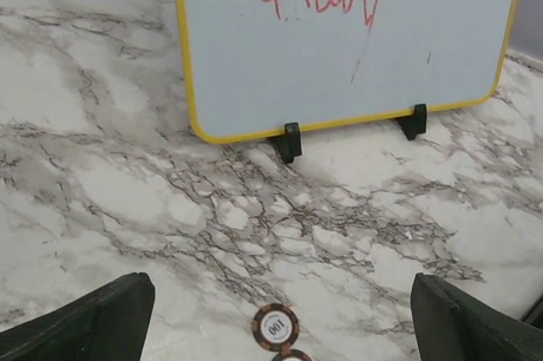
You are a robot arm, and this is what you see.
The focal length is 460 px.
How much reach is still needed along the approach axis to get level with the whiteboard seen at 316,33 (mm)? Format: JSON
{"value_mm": 307}
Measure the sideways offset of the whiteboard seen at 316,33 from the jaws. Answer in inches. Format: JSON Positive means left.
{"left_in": -0.8}
